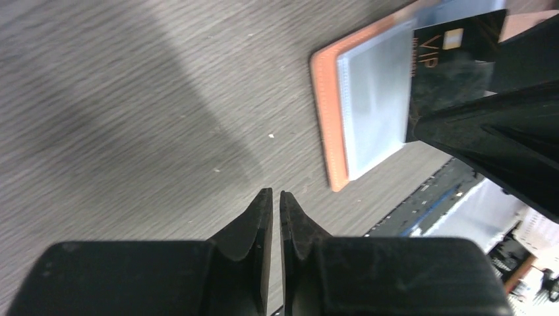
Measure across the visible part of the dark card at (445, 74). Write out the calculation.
Physical size ~ 4.9 cm
Edge pixels: (412, 72), (490, 78)
Apparent size = sqrt((490 - 412)**2 + (78 - 72)**2) = 78 px
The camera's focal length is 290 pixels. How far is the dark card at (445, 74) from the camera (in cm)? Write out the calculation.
Distance = focal length * physical size / apparent size = 290 * 4.9 / 78 = 18.2 cm
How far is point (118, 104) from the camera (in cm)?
10.8
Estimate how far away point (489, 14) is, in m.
0.159
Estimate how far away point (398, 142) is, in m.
0.214
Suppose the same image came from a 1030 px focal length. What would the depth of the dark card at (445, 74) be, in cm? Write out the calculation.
Distance = focal length * physical size / apparent size = 1030 * 4.9 / 78 = 64.7 cm
